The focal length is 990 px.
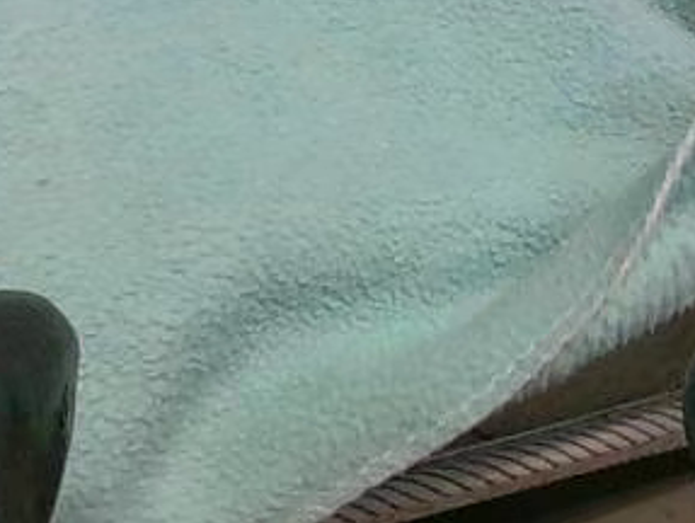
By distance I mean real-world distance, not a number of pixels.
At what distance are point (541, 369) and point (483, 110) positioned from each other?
56mm

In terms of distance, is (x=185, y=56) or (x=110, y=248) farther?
(x=185, y=56)

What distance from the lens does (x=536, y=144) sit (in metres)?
0.193

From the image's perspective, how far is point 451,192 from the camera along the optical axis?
0.180 m

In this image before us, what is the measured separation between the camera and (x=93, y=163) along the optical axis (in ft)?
0.513

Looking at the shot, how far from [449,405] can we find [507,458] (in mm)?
64

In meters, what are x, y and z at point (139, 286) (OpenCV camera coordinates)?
(-0.032, 0.004, 0.149)

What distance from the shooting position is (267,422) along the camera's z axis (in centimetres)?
15.3

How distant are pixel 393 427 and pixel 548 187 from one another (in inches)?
2.33

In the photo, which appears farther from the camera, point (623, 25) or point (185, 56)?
point (623, 25)

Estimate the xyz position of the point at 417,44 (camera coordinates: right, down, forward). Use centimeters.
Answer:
(1.4, -4.3, 19.5)

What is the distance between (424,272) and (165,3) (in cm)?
6.8

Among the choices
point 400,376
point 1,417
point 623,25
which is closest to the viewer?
point 1,417

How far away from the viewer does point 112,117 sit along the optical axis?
0.162 meters

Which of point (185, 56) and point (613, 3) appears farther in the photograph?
point (613, 3)

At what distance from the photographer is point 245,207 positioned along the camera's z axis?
0.162 metres

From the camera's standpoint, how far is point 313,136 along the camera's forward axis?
0.572 ft

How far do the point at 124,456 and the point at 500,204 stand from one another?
83mm

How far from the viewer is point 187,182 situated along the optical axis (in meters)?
0.160

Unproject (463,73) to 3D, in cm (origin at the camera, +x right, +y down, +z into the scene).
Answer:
(2.3, -3.7, 19.6)

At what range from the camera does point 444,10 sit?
7.98 inches

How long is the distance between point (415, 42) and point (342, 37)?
15 millimetres

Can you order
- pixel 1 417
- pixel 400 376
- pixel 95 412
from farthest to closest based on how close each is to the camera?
pixel 400 376
pixel 95 412
pixel 1 417
